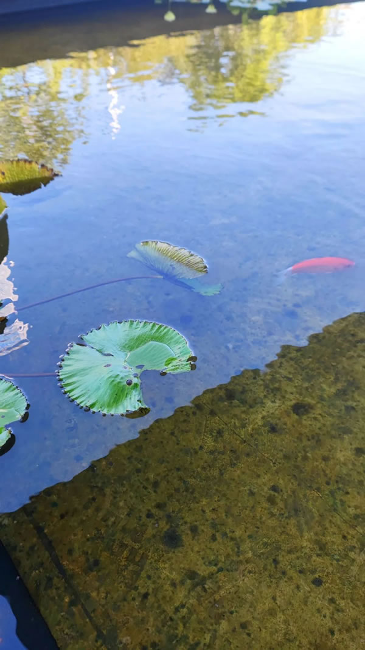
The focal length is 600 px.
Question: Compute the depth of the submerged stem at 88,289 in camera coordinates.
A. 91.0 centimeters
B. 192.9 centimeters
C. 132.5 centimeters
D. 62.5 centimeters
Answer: C.

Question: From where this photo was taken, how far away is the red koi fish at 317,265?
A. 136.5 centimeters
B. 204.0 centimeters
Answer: A.

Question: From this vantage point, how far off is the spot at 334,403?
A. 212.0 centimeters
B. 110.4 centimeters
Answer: B.

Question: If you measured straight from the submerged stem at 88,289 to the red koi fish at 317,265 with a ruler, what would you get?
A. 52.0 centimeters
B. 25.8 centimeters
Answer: A.

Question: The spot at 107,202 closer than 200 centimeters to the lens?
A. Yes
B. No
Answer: A.

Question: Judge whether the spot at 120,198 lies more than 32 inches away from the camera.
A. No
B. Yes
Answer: B.

